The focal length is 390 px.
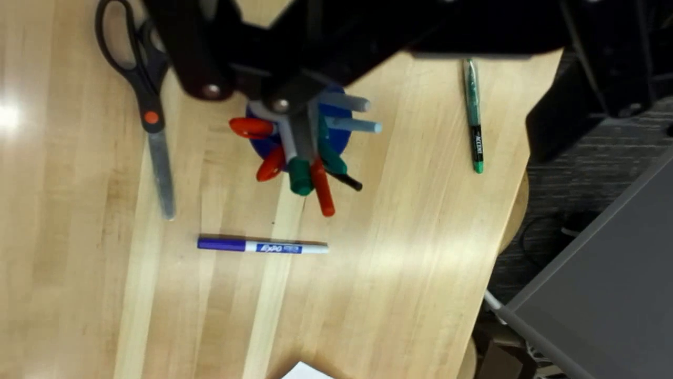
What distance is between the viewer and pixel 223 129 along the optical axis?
11.71 inches

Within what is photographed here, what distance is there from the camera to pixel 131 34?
0.839 feet

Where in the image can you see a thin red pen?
[322,187]

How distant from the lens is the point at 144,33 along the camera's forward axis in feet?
0.840

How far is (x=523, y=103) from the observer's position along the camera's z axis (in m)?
0.367

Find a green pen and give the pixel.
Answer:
(473, 113)

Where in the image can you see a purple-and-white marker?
[263,245]
